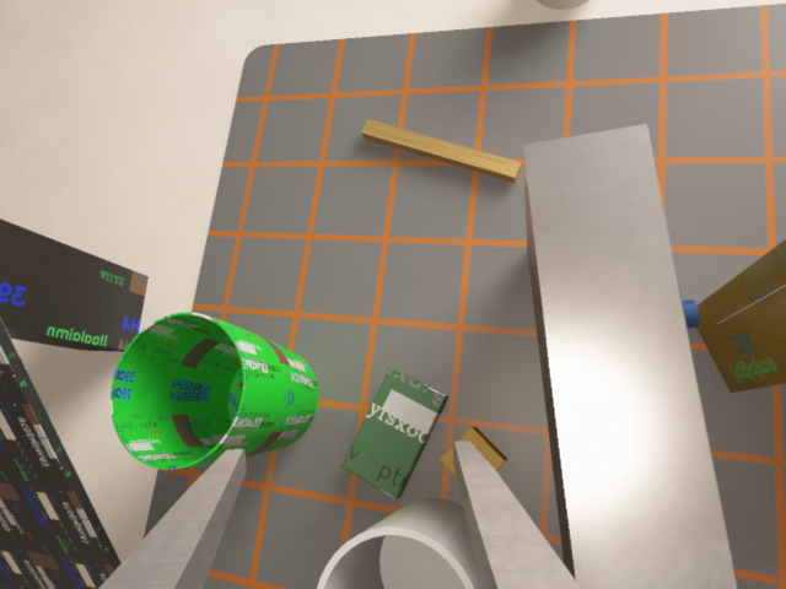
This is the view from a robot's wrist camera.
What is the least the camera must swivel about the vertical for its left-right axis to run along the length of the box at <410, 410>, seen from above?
62 degrees
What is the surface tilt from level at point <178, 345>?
88 degrees
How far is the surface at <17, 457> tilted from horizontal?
40 degrees
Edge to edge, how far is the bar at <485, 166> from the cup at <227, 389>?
157 mm
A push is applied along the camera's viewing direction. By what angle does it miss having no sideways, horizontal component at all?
20 degrees
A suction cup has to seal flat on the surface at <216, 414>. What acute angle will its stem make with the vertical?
85 degrees
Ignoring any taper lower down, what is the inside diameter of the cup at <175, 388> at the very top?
72 mm
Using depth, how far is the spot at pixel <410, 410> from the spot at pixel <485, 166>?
161 mm
